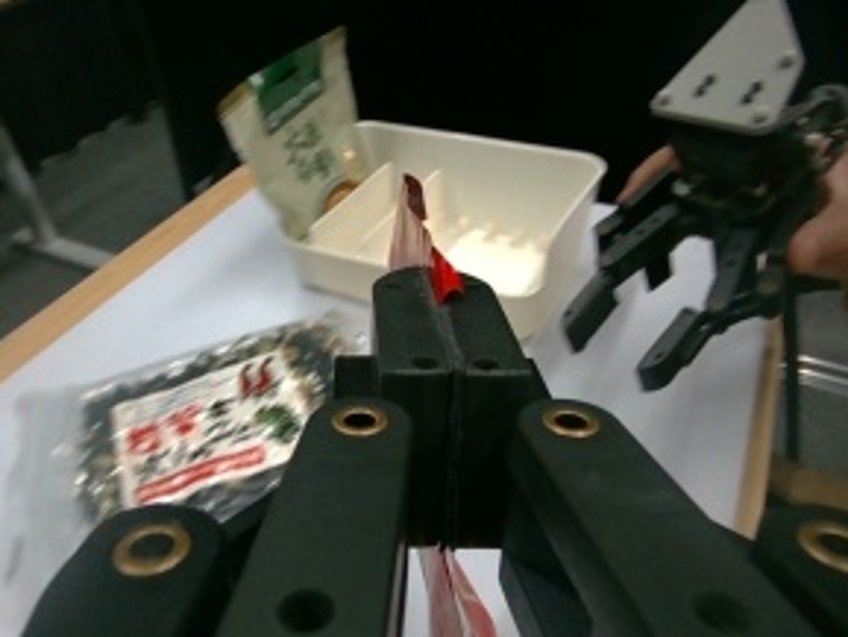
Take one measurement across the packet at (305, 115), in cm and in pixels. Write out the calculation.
Real size ≈ 12.4 cm
Opposite edges: (274, 65), (351, 190)
Size in the image = sqrt((351 - 274)^2 + (190 - 65)^2) = 147 px
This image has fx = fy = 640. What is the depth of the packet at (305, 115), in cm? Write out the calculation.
Depth = focal length * real size / size in the image = 640 * 12.4 / 147 = 54.0 cm
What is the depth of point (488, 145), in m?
0.520
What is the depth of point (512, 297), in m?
0.434
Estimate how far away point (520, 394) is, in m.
0.087
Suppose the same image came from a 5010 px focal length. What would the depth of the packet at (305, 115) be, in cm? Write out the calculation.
Depth = focal length * real size / size in the image = 5010 * 12.4 / 147 = 422.6 cm
